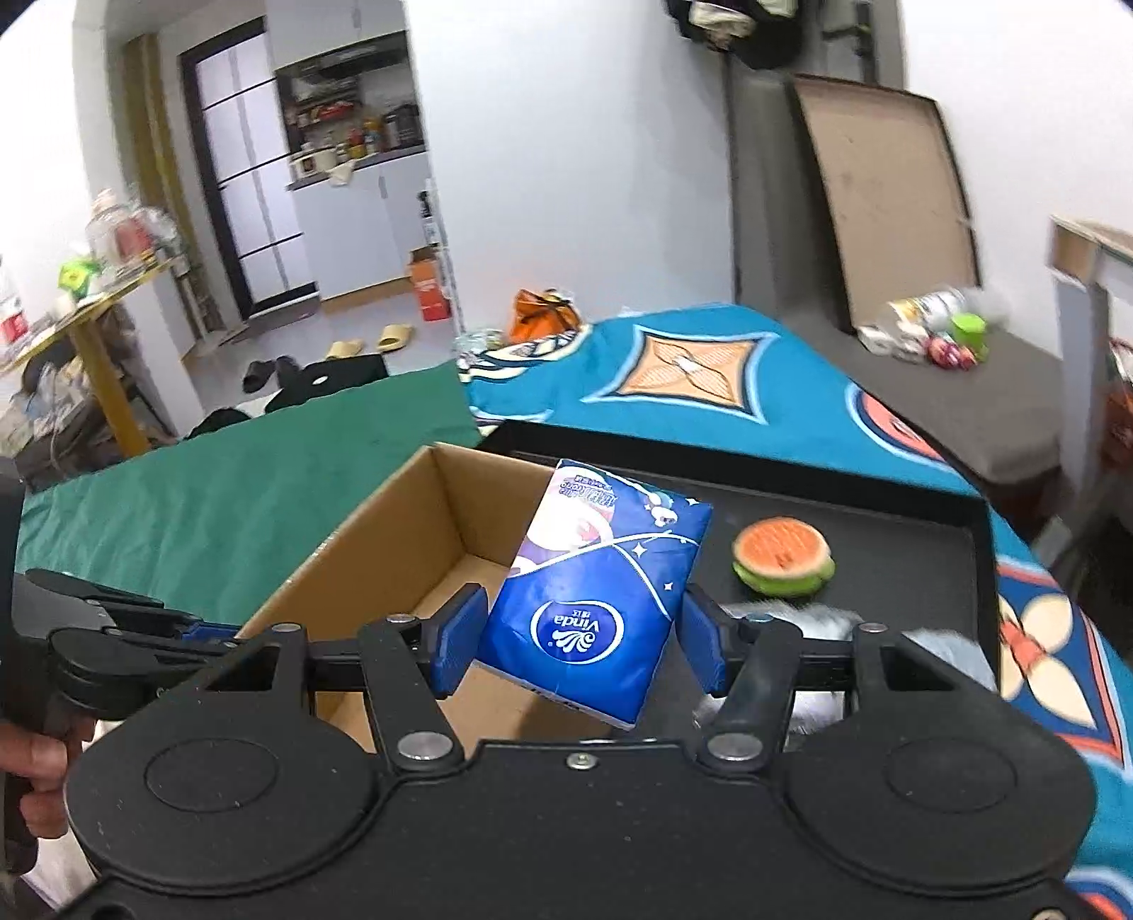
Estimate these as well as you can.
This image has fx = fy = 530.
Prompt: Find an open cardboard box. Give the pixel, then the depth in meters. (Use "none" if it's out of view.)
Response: (397, 538), 0.315 m

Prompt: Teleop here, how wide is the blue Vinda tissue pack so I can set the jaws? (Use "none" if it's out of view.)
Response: 0.041 m

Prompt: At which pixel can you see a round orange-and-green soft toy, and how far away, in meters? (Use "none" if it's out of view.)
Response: (783, 560), 0.304 m

